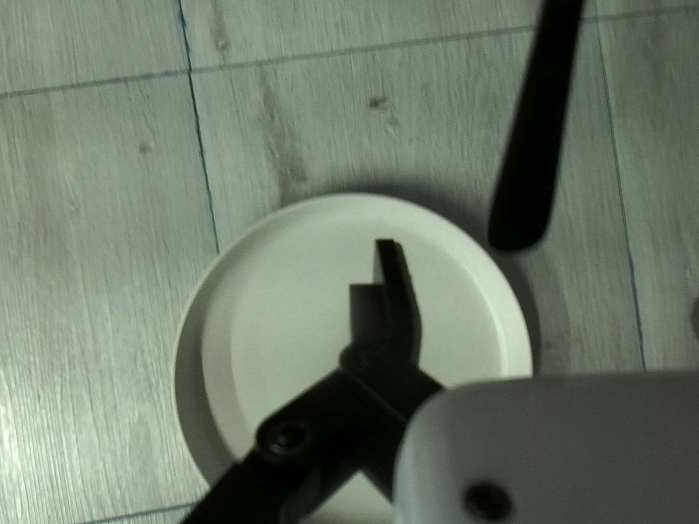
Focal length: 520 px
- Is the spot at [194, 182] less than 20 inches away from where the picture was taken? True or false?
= True
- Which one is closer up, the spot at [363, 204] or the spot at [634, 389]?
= spot at [634, 389]
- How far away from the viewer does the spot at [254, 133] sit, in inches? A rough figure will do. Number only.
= 15
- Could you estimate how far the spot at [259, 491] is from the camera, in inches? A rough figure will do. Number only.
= 4
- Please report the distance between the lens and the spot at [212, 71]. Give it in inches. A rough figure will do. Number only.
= 15
